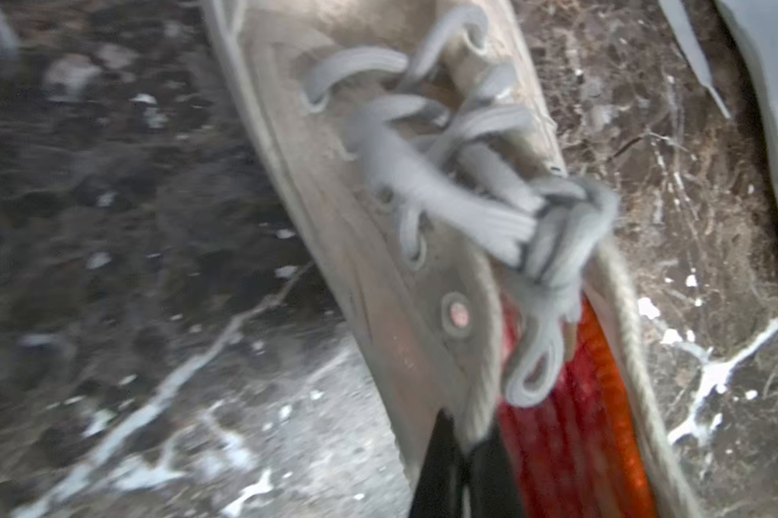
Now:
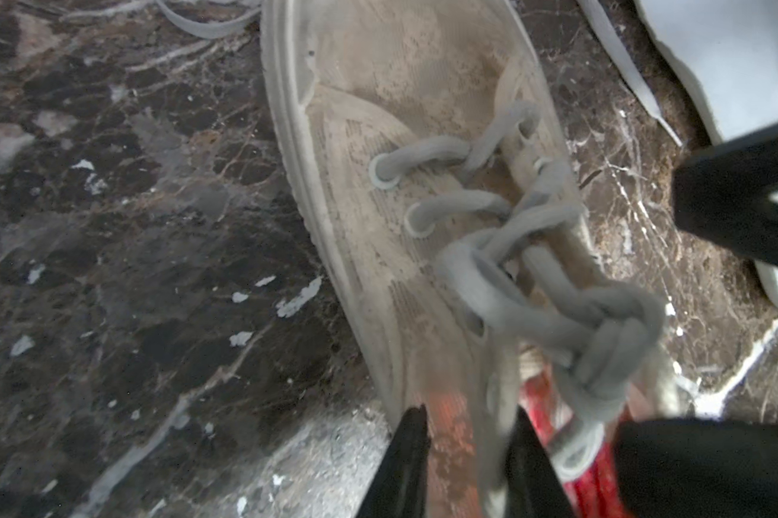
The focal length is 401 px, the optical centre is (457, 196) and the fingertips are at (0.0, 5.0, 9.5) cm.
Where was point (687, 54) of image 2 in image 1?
[748, 15]
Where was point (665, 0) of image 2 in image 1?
out of view
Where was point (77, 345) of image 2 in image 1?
[145, 264]
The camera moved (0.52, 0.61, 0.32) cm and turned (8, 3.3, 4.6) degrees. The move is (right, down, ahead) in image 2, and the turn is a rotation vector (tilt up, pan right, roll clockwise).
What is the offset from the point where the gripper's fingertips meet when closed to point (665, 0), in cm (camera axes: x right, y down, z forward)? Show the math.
Same point in image 1: out of view, so can't triangulate
Depth: about 20.8 cm
Right of the camera: about 10.9 cm
Down from the camera: about -9.6 cm
Offset = (right, down, depth) - fingertips = (10.9, -9.6, 20.8) - (0.0, 5.0, 9.5) = (10.9, -14.6, 11.3) cm
Between the fingers? no
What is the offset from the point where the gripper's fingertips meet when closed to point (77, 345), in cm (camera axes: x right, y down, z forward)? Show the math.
Same point in image 1: (145, 264)
Lens distortion: small
Corrected for the turn = (145, 264) rotated by (-8, -3.3, -4.6) degrees = (102, 357)
Shift in x = 102 - 77 = 25 px
Pixels from centre = 102 - 457 = -355 px
Depth = (focal length * move right - pixels from centre * move ahead) / shift = (401 * 0.52 - (-355) * 0.32) / 25 = (208.52 - (-113.6)) / 25 = 322.12 / 25 = 12.9 cm
Right of the camera: about -12.3 cm
Down from the camera: about 4.5 cm
Offset = (right, down, depth) - fingertips = (-12.3, 4.5, 12.9) - (0.0, 5.0, 9.5) = (-12.3, -0.5, 3.4) cm
Between the fingers? no
